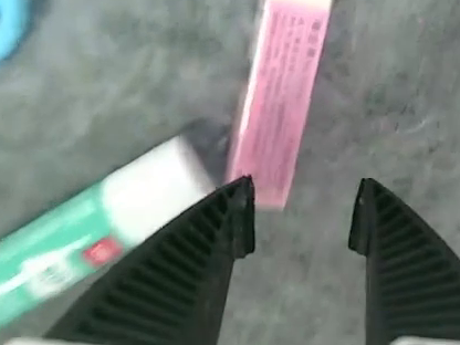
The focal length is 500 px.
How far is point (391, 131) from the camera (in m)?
0.15
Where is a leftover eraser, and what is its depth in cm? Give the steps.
Pixel: (292, 77)
Edge pixels: (248, 82), (310, 95)
Span in pixels = sqrt((310 - 248)^2 + (95 - 82)^2) = 63 px
Actual span ≈ 1.6 cm
Distance = focal length * actual span / span in pixels = 500 * 1.6 / 63 = 12.7 cm
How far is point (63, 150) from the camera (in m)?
0.13
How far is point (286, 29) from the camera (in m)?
0.12
